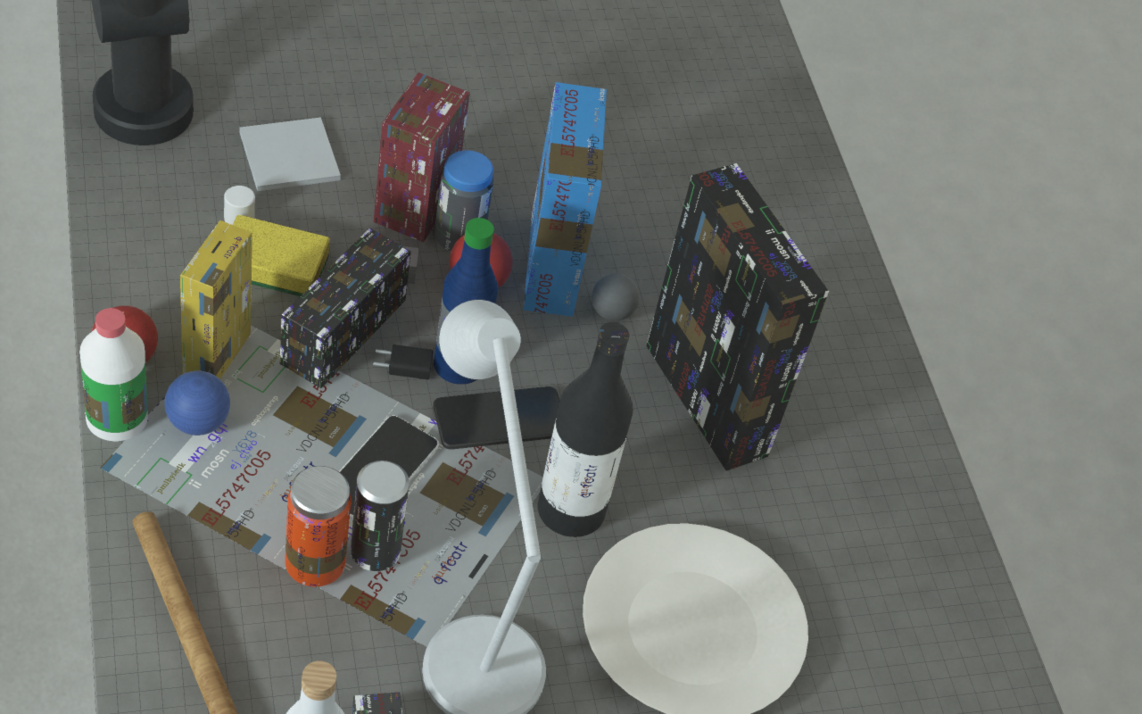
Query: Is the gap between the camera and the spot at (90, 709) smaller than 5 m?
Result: yes
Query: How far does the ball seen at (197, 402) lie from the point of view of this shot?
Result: Around 2.06 m.
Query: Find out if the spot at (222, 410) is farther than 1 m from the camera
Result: yes
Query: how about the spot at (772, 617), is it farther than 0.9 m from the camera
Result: yes
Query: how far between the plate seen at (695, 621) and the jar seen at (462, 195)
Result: approx 0.58 m
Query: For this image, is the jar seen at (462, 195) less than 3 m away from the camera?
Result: yes
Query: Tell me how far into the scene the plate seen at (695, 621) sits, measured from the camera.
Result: About 2.04 m from the camera.
